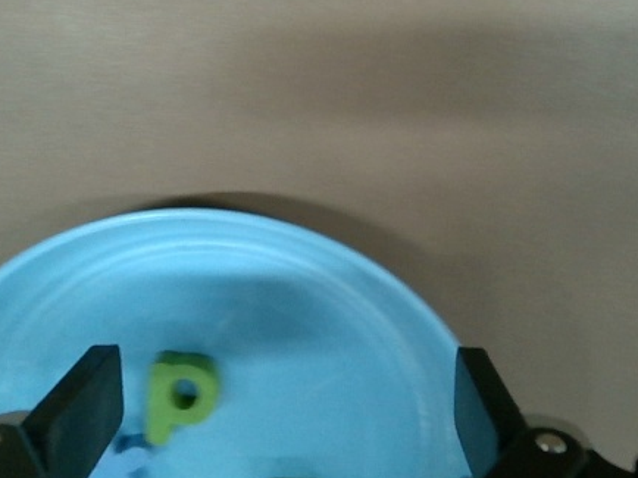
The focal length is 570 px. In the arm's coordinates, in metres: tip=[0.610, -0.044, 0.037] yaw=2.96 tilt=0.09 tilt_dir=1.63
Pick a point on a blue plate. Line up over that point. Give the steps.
Blue plate: at (335, 291)
Spot straight below the gripper: (292, 320)
Error right in the picture ≈ 0.015 m
Error up in the picture ≈ 0.012 m
Picture right, in the arm's axes = (cos(yaw), sin(yaw)) = (cos(2.96), sin(2.96)) = (-0.984, 0.181)
Picture up, in the arm's axes = (-sin(yaw), cos(yaw)) = (-0.181, -0.984)
Move = error right × picture right + error up × picture up = 0.015 × (-0.984, 0.181) + 0.012 × (-0.181, -0.984) = (-0.017, -0.009) m
Goal = tip + move = (0.610, -0.044) + (-0.017, -0.009) = (0.593, -0.053) m
Length of the move = √((-0.017)² + (-0.009)²) = 0.019 m
Already lined up (within 0.02 m)? 0.019 < 0.02, so yes
